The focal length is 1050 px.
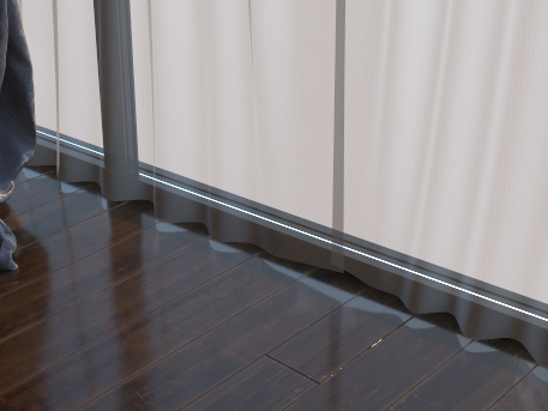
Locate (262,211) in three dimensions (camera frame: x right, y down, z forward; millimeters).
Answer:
(-24, 12, 2225)

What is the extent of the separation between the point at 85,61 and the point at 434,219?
0.93m

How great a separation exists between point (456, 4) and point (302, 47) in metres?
0.37

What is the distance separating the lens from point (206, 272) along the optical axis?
2.21 meters

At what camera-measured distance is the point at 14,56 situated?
2.44 meters

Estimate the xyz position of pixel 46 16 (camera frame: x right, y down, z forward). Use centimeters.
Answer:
(-52, -44, 244)

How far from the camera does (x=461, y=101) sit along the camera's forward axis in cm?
182

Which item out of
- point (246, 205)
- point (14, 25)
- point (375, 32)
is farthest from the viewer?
point (14, 25)

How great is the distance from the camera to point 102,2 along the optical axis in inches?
88.5

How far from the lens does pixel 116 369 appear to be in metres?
1.92

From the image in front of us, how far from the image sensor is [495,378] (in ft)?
6.19

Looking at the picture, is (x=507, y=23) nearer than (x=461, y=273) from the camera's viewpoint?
Yes

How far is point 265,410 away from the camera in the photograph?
1816 millimetres

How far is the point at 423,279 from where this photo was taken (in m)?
2.00

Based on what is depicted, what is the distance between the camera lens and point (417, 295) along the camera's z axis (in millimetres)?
2019

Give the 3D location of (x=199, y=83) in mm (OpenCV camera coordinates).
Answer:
(-156, -258, 2226)

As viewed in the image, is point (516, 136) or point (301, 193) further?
point (301, 193)

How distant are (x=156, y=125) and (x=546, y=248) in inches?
34.7

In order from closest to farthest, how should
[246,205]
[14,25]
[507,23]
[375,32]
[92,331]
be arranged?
[507,23]
[375,32]
[92,331]
[246,205]
[14,25]

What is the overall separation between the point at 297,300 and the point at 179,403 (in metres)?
0.38

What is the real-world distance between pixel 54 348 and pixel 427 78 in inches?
33.0

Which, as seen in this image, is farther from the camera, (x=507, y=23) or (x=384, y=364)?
(x=384, y=364)
